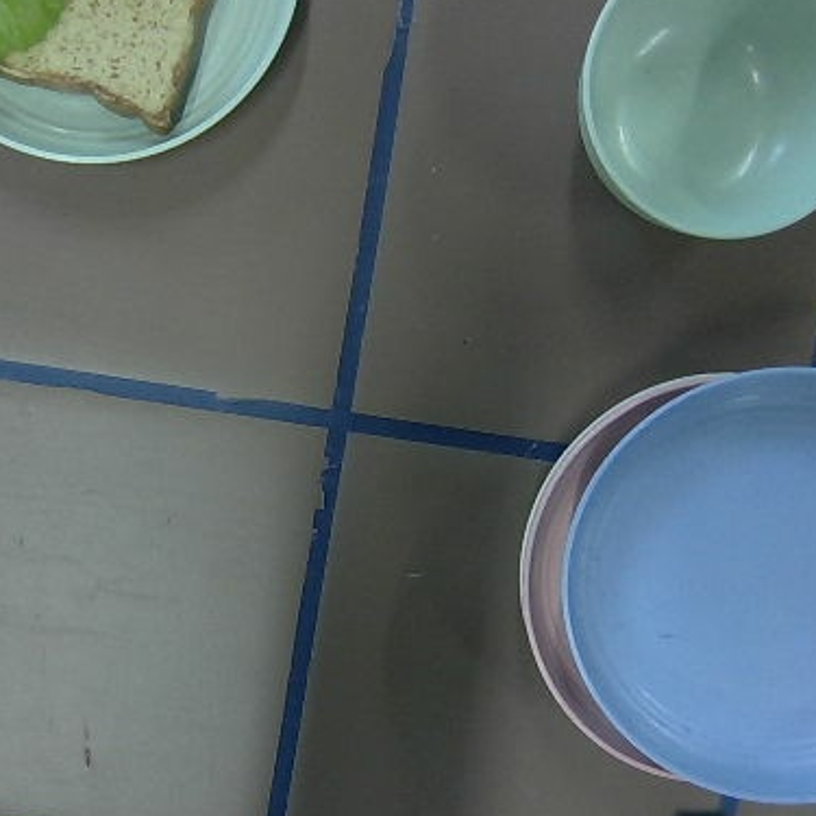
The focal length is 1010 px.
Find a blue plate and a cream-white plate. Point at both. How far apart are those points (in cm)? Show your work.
Blue plate: pixel (767, 562), depth ~ 47.3 cm
Cream-white plate: pixel (66, 127), depth ~ 49.5 cm
Difference across the image ~ 39.5 cm
Depth difference = 49.5 - 47.3 = 2.2 cm
Straight-line distance = sqrt(difference across the image**2 + depth difference**2) = sqrt(39.5**2 + 2.2**2) = 39.6 cm
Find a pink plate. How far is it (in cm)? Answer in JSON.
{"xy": [549, 518], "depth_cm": 50.5}
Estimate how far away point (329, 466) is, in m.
0.52
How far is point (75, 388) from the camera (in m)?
0.52
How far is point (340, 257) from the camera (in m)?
0.51
